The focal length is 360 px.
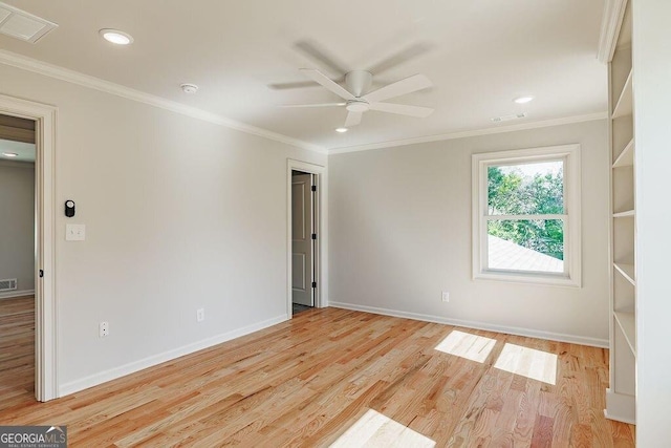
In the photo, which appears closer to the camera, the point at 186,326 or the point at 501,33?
the point at 501,33

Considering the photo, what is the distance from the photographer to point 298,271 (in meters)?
5.80

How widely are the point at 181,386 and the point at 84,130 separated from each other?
2140mm

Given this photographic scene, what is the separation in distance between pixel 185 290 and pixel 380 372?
6.64 ft

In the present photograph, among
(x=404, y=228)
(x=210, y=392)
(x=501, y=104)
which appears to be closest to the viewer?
(x=210, y=392)

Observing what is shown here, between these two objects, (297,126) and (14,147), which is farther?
(14,147)

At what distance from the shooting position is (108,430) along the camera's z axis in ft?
7.39

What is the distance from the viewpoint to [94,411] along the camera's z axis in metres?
2.47

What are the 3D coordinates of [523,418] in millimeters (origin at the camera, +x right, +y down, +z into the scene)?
(1238, 1276, 2398)

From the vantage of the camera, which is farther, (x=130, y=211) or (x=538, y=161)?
(x=538, y=161)

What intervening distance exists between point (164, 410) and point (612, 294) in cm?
310

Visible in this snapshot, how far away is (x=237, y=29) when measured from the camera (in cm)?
216

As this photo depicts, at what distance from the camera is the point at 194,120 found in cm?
366

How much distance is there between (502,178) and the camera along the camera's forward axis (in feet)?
14.3

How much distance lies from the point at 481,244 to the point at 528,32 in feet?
8.86

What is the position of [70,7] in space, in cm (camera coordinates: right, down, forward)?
(-141, -115, 194)

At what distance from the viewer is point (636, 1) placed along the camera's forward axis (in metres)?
1.51

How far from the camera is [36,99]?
8.46 ft

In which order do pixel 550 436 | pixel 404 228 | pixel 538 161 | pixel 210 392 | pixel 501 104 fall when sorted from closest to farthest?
pixel 550 436 < pixel 210 392 < pixel 501 104 < pixel 538 161 < pixel 404 228

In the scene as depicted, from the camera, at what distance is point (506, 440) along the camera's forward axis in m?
2.15

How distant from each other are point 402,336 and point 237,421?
224cm

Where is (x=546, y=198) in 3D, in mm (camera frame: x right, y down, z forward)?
(2380, -283, 4105)

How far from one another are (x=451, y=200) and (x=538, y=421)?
269 cm
